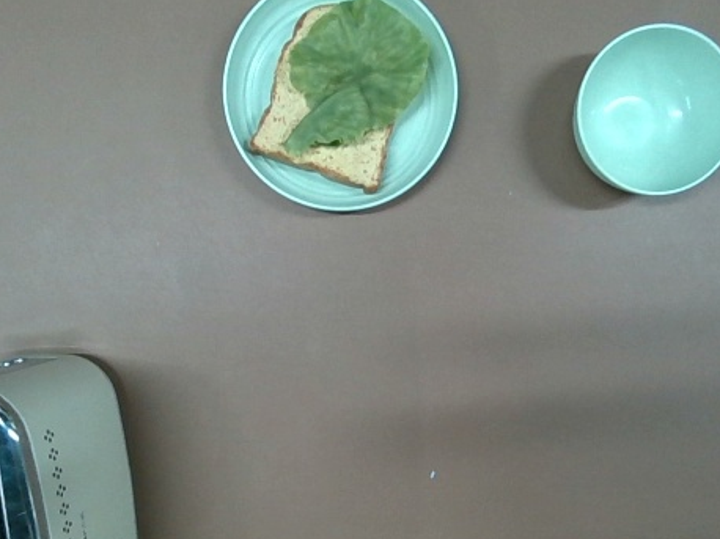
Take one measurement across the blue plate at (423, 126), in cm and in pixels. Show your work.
Real size ≈ 20.1 cm
Edge pixels: (224, 90), (458, 90)
Apparent size = 458 - 224 = 234 px
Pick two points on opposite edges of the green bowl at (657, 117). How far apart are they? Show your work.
Real size ≈ 13.3 cm
Edge pixels: (657, 24), (657, 194)
Apparent size = 194 - 24 = 170 px
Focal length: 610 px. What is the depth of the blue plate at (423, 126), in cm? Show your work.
Depth = focal length · real size / apparent size = 610 · 20.1 / 234 = 52.4 cm
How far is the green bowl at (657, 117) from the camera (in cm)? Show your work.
Depth = focal length · real size / apparent size = 610 · 13.3 / 170 = 47.7 cm
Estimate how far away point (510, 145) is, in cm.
54.3
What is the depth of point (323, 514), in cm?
57.6
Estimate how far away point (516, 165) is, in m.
0.545
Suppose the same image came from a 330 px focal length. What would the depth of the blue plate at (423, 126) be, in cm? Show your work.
Depth = focal length · real size / apparent size = 330 · 20.1 / 234 = 28.3 cm
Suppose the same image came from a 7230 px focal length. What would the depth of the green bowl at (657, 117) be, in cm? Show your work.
Depth = focal length · real size / apparent size = 7230 · 13.3 / 170 = 565.6 cm
